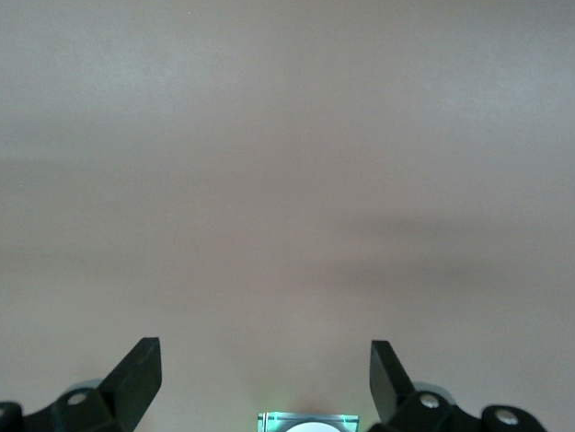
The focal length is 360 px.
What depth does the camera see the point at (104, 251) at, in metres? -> 0.595 metres
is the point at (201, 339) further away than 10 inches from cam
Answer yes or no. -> yes
